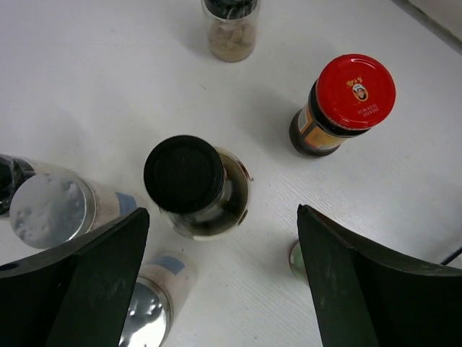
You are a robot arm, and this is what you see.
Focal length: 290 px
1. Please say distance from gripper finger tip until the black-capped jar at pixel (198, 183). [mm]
45
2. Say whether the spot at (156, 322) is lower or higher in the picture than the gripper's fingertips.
lower
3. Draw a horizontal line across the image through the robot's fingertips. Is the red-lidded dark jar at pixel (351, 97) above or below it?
above
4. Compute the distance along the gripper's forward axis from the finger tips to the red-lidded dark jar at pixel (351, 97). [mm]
117
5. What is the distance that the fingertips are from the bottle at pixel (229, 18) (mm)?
232
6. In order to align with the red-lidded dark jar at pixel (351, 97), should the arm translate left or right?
right
